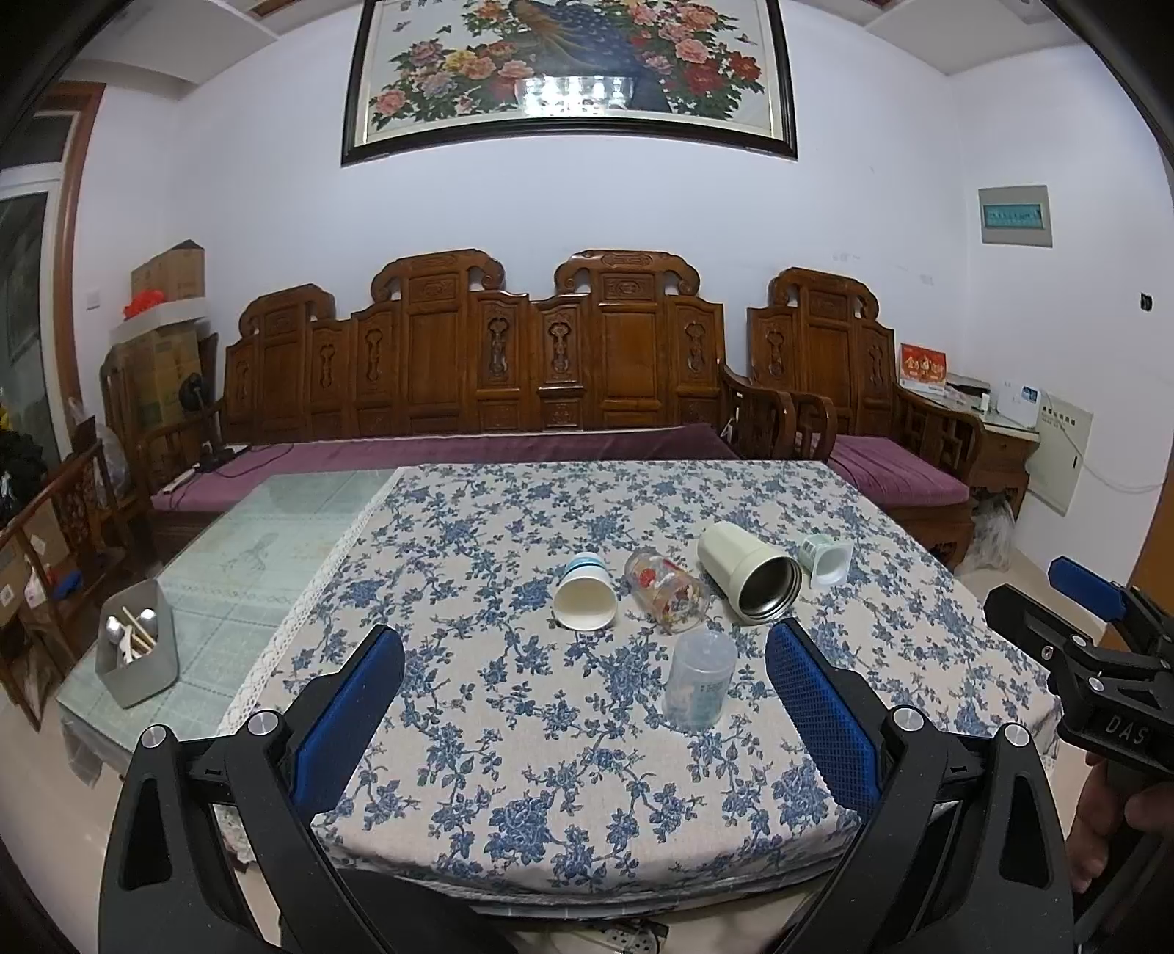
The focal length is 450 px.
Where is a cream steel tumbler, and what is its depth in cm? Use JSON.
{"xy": [748, 573], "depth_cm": 46.5}
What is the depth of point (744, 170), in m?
1.323
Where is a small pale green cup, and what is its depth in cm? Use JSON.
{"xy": [827, 561], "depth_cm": 54.6}
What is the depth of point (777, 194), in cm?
135.6
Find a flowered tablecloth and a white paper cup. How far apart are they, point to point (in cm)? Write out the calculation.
Flowered tablecloth: at (513, 705), depth ≈ 39.3 cm
White paper cup: at (584, 593), depth ≈ 48.7 cm
Difference across the image ≈ 11.5 cm
Depth difference = 48.7 - 39.3 = 9.4 cm
Straight-line distance = √(difference across the image² + depth difference²) = √(11.5² + 9.4²) = 14.9 cm
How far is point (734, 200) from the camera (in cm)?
137.8
